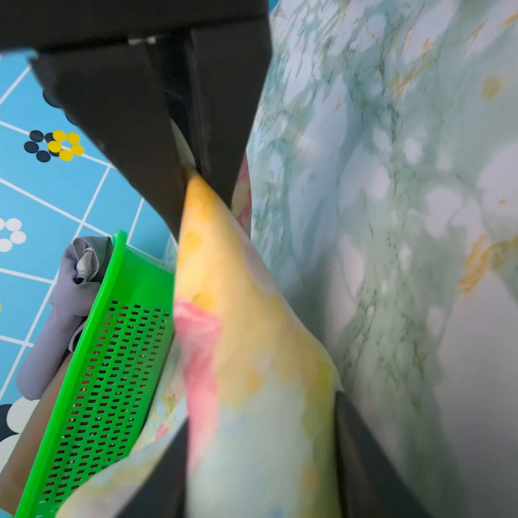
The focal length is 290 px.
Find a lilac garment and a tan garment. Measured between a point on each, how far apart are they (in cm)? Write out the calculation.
Lilac garment: pixel (85, 261), depth ≈ 38.5 cm
Tan garment: pixel (13, 479), depth ≈ 35.0 cm
Offset in the image plane ≈ 25.2 cm
Depth offset = 38.5 − 35.0 = 3.5 cm
Distance = √(offset in the image plane² + depth offset²) = √(25.2² + 3.5²) = 25.4 cm
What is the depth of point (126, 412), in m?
0.336
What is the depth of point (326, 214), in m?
0.186
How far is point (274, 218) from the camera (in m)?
0.242
